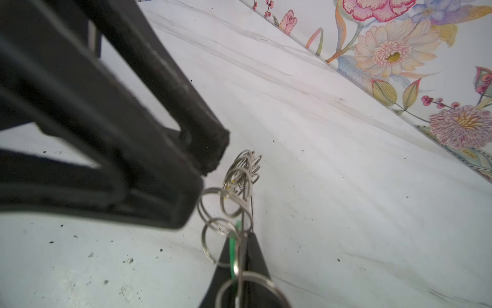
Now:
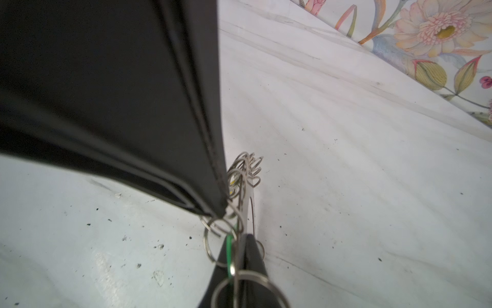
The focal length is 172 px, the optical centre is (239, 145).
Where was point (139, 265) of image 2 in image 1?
[106, 281]
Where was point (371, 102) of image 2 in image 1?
[335, 115]
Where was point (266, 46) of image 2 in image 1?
[242, 62]
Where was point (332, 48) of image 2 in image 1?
[302, 65]
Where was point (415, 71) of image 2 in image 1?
[373, 88]
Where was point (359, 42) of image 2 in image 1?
[326, 61]
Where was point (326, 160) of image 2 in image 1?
[294, 169]
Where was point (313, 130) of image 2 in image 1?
[282, 141]
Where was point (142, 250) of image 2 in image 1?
[110, 265]
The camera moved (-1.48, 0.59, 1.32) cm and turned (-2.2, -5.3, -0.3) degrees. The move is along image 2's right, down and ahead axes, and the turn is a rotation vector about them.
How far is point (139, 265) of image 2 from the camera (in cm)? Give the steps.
Same point in image 1: (106, 281)
Lens distortion: small, but non-square pixels can throw off triangulation
Depth ≈ 16.8 cm
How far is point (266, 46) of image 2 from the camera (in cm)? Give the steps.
Same point in image 1: (242, 62)
Lens distortion: small, but non-square pixels can throw off triangulation
Depth ≈ 36.1 cm
